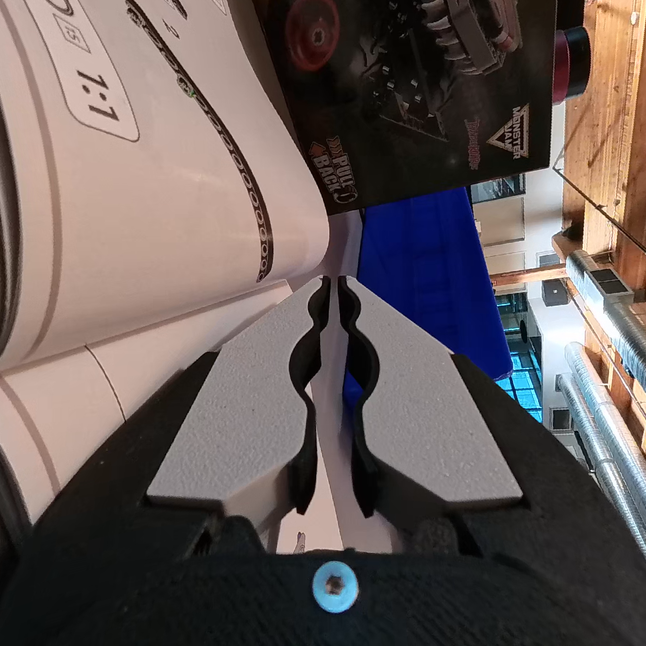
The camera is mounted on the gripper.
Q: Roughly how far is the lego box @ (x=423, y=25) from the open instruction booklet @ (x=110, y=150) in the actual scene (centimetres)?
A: Around 19 cm.
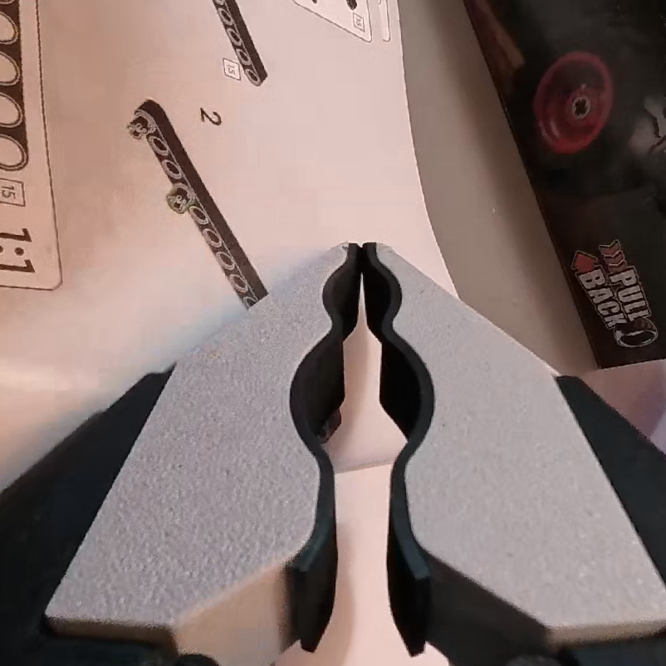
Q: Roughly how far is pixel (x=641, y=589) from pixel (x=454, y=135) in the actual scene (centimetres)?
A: Around 18 cm.
